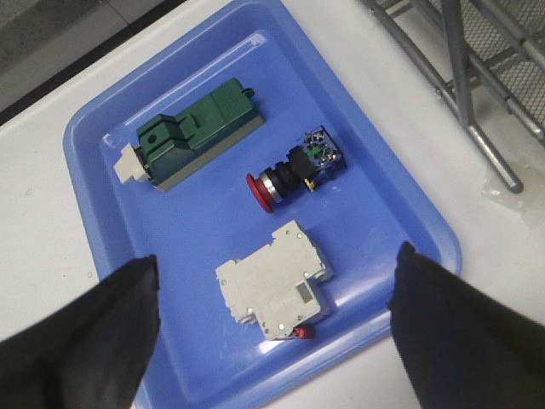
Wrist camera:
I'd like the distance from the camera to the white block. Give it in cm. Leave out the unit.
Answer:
29.7
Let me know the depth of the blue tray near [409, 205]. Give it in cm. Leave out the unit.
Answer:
29.2
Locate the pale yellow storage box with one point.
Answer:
Not in this picture.
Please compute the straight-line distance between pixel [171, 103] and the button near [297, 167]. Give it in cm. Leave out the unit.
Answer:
18.4
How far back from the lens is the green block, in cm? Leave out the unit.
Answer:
37.5
